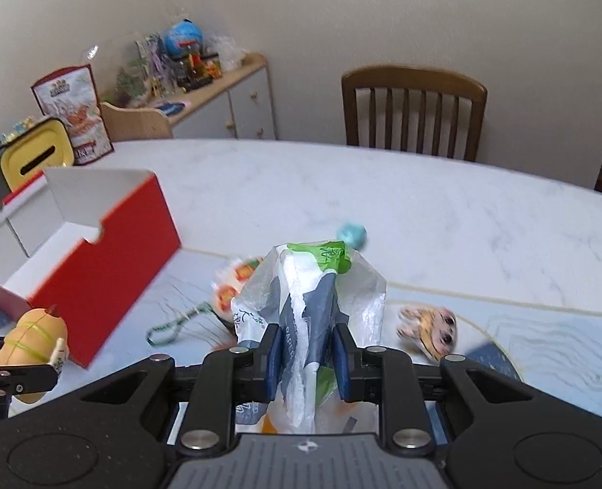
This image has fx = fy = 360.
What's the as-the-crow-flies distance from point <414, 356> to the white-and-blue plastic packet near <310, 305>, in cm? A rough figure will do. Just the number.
21
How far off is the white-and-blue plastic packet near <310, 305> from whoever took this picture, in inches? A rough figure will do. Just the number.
5
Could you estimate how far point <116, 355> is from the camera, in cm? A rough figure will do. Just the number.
33
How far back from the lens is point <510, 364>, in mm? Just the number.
277
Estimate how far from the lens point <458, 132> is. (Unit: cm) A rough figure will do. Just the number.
103
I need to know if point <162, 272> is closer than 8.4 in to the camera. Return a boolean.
false
